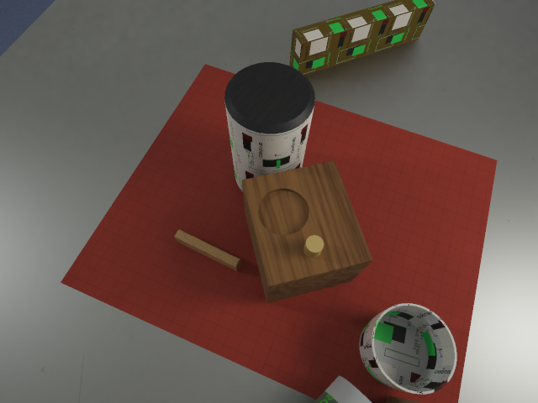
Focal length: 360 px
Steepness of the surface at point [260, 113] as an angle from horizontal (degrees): 0
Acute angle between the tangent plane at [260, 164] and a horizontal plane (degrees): 90
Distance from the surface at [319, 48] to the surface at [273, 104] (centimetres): 18.4
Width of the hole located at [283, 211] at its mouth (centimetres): 3.9
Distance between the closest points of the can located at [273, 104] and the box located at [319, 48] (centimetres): 10.3
